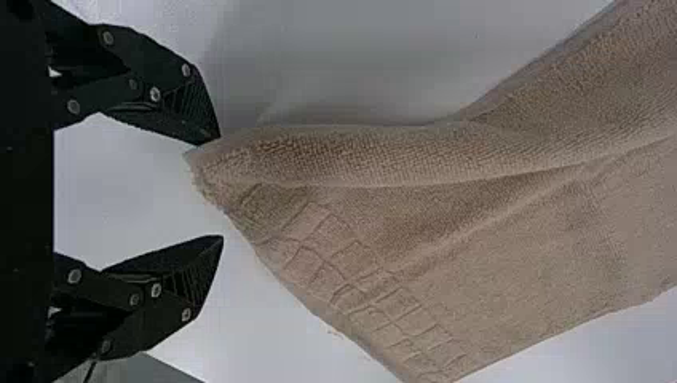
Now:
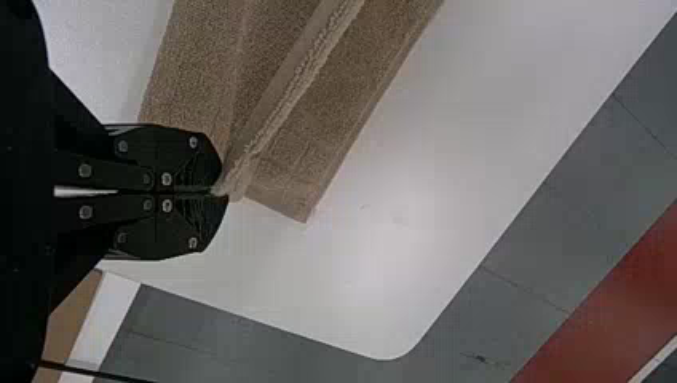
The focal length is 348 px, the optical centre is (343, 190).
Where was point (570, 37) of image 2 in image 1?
out of view
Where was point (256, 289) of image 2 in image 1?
out of view
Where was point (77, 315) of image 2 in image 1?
hidden
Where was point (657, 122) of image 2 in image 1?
out of view
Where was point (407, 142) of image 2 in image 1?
[513, 365]
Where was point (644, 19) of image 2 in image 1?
out of view
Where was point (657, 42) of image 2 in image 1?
out of view
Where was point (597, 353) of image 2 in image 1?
out of view
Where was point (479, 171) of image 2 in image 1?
out of view
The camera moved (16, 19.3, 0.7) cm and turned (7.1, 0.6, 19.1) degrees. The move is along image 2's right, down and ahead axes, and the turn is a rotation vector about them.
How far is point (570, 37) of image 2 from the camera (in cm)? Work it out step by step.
Match in image 1: out of view, so can't triangulate
Depth ~ 30.9 cm
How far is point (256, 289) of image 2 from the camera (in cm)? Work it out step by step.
Match in image 1: out of view, so can't triangulate
Depth ~ 34.0 cm
